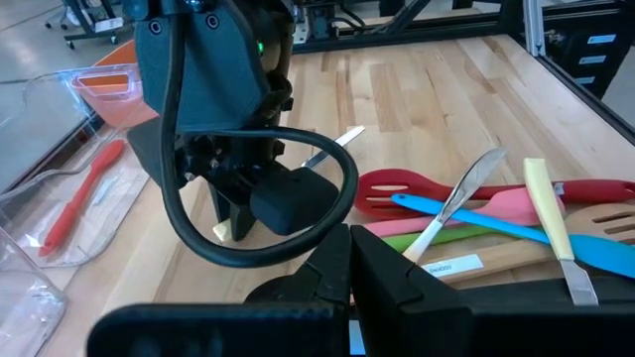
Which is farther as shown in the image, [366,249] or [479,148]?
[479,148]

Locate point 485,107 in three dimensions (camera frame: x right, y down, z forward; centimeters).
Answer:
(23.7, -10.6, 45.8)

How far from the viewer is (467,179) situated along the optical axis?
32.2cm

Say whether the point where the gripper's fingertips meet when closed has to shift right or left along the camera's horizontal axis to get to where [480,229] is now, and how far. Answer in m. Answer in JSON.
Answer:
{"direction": "right", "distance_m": 0.134}

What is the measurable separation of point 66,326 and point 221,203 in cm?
16.5

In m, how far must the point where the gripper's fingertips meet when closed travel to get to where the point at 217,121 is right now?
0.106

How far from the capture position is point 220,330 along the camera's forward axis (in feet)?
0.117

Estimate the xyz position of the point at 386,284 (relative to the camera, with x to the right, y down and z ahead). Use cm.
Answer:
(1.4, 2.1, 6.6)

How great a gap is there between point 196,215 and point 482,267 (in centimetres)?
29.1

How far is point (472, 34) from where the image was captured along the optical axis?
0.635m

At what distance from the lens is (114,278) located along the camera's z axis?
0.308 meters

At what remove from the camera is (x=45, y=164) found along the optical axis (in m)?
0.451

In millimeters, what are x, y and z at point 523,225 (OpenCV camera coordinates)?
(180, 39, 282)

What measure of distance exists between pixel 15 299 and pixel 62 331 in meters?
0.072

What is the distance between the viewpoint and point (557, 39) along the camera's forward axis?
609 millimetres

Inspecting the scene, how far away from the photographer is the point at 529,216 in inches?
11.28

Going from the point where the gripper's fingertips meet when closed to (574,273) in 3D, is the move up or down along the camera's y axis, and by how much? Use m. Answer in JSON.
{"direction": "down", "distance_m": 0.051}

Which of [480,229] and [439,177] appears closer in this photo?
[480,229]

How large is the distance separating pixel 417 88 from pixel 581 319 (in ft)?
1.722

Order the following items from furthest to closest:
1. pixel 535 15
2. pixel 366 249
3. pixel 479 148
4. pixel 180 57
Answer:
pixel 535 15, pixel 479 148, pixel 180 57, pixel 366 249

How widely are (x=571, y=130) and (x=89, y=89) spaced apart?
64.8cm

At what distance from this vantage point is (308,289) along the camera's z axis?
0.063m

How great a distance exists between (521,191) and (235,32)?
0.284 m

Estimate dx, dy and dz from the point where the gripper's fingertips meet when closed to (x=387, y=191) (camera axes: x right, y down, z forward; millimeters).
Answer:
(58, -8, 217)

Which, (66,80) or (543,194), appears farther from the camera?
(66,80)

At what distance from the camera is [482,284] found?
0.858 feet

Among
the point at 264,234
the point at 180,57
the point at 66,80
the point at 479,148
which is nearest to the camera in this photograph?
the point at 180,57
